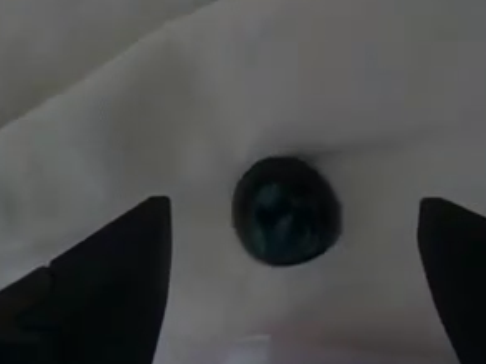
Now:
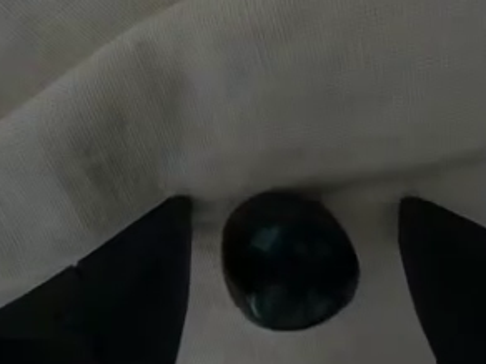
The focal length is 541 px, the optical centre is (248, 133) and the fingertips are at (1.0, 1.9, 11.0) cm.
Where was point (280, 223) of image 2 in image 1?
[279, 181]
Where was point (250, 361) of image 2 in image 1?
[250, 293]
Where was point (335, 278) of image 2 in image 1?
[323, 224]
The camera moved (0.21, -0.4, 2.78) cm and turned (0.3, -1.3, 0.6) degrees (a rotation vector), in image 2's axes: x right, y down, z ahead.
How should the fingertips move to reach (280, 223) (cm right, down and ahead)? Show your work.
Same point in image 1: (279, 181)
Lens distortion: small
Corrected for the turn = (279, 181) rotated by (-0.3, 1.3, -0.6) degrees = (292, 184)
Parallax in y = 184 - 223 = -39 px
Pixels from centre = 184 - 133 = 51 px
Depth = (focal length * move down - pixels from centre * move ahead) / parallax = (541 * (-0.4) - 51 * 2.78) / (-39) = (-216.4 - 141.78) / (-39) = -358.18 / (-39) = 9.2 cm
Right of the camera = (x - centre x) * depth / focal length = (280 - 248) * 9.2 / 541 = 0.5 cm
Down from the camera = (y - centre y) * depth / focal length = (223 - 133) * 9.2 / 541 = 1.5 cm
Offset = (right, down, depth) - fingertips = (0.5, 1.5, 9.2) - (1.0, 1.9, 11.0) = (-0.5, -0.4, -1.8) cm
Between the fingers? yes
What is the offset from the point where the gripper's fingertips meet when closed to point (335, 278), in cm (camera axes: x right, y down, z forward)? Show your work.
Same point in image 1: (323, 224)
Lens distortion: small
Corrected for the turn = (323, 224) rotated by (-0.3, 1.3, -0.6) degrees = (337, 226)
Parallax in y = 226 - 278 = -52 px
Pixels from centre = 226 - 133 = 93 px
Depth = (focal length * move down - pixels from centre * move ahead) / parallax = (541 * (-0.4) - 93 * 2.78) / (-52) = (-216.4 - 258.54) / (-52) = -474.94 / (-52) = 9.1 cm
Right of the camera = (x - centre x) * depth / focal length = (335 - 248) * 9.1 / 541 = 1.5 cm
Down from the camera = (y - centre y) * depth / focal length = (278 - 133) * 9.1 / 541 = 2.4 cm
Offset = (right, down, depth) - fingertips = (1.5, 2.4, 9.1) - (1.0, 1.9, 11.0) = (0.5, 0.5, -1.9) cm
Between the fingers? yes
